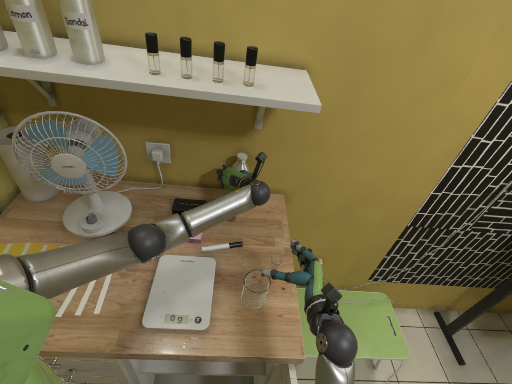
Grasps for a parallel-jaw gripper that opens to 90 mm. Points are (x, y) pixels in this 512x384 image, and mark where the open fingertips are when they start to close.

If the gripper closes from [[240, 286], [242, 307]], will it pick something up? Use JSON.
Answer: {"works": false, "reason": "slips"}

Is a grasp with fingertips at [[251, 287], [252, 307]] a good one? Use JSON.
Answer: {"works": true}

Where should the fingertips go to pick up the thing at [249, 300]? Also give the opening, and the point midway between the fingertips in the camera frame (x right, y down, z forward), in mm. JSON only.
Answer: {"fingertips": [[238, 291], [269, 300]], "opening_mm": 87, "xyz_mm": [-5, 278, 757]}

